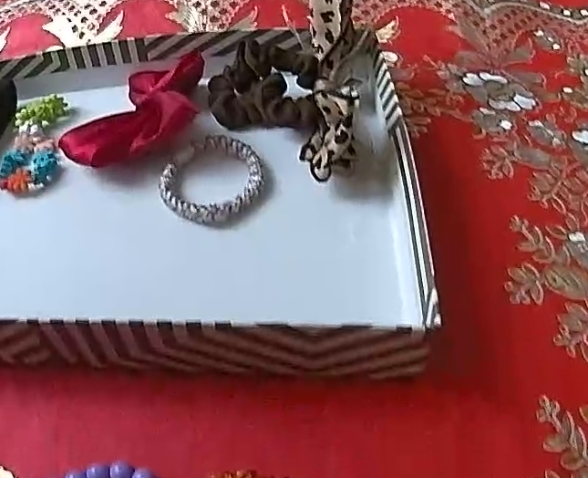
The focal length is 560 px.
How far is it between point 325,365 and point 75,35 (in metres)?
0.362

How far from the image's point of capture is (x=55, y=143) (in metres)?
0.326

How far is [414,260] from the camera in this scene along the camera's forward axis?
0.229 metres

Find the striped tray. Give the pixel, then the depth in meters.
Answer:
[108, 349], 0.201 meters

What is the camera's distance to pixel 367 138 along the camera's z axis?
1.035 ft

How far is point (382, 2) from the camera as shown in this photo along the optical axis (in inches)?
16.53

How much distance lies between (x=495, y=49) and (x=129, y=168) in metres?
0.286

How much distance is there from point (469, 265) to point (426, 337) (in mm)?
80

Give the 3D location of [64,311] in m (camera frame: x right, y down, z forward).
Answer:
(-0.103, 0.031, 0.237)

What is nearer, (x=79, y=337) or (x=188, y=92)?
(x=79, y=337)

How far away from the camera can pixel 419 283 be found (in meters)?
0.217

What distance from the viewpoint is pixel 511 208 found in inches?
11.18

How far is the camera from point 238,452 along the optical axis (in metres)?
0.193

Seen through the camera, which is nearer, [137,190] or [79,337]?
[79,337]

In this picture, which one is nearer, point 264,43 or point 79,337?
point 79,337

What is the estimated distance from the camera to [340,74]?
0.322m

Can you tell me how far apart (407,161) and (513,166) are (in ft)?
0.301

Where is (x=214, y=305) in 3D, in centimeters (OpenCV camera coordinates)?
(-3.4, 2.8, 23.8)
